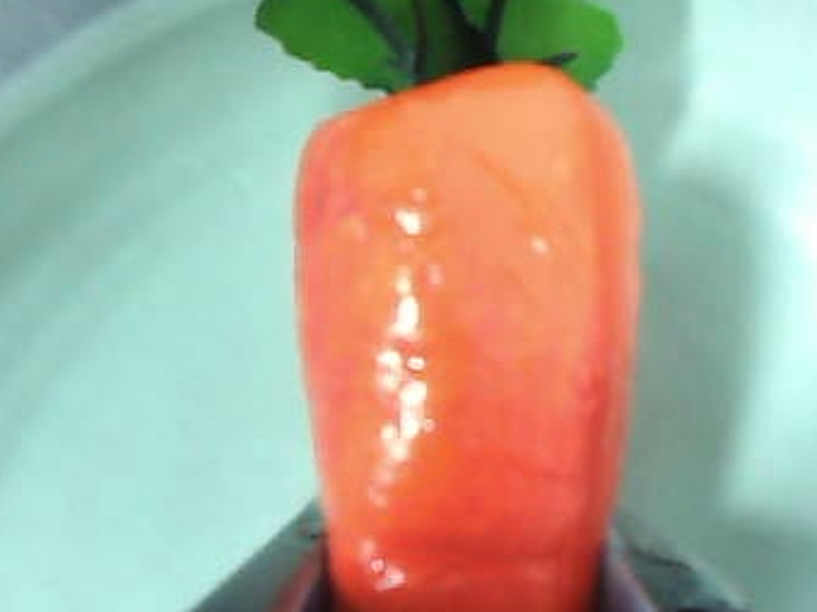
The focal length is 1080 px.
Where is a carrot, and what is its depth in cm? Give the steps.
Position in the image: (463, 203)
Opposite edges: (324, 481), (615, 481)
Span in the image = 615 - 324 = 291 px
Real span ≈ 3.0 cm
Depth = focal length × real span / span in the image = 1080 × 3.0 / 291 = 11.1 cm
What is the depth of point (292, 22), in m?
0.138
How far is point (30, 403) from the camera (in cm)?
17.6
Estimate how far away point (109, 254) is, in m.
0.182
